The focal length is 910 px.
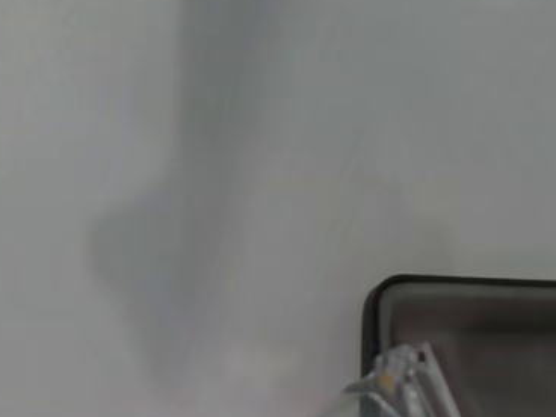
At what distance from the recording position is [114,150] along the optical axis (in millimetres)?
257

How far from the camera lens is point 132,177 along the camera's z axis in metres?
0.256

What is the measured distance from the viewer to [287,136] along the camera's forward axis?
0.264 meters

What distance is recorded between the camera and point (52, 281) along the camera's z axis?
0.247 meters

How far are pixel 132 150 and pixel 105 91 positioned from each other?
0.061 feet

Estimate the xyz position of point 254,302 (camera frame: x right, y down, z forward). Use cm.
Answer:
(-0.7, 2.6, 25.2)

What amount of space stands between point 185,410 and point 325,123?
9.1 centimetres

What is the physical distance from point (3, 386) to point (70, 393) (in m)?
0.017

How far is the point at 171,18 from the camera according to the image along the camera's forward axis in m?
0.267

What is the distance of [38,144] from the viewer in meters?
0.254

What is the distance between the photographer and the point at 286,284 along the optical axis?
25.5 centimetres

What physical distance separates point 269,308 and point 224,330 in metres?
0.014

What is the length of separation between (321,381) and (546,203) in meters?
0.085

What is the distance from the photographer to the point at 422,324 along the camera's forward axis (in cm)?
25.0

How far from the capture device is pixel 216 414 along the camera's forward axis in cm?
24.4

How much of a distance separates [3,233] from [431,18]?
13.8 centimetres

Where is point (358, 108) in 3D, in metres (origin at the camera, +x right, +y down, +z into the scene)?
(0.023, -0.029, 0.269)

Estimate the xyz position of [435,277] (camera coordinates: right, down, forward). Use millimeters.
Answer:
(45, 20, 259)
